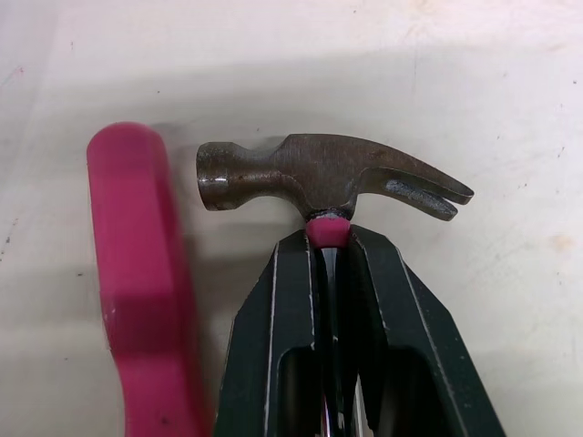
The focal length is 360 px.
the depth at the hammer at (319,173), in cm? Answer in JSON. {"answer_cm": 9.6}
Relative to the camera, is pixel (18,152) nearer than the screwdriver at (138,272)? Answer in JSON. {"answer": false}
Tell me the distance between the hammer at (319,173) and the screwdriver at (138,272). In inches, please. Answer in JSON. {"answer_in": 2.1}
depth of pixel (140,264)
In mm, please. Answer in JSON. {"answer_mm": 87}
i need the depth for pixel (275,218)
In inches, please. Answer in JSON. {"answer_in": 4.2}
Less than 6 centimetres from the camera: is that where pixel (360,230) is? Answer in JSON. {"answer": false}
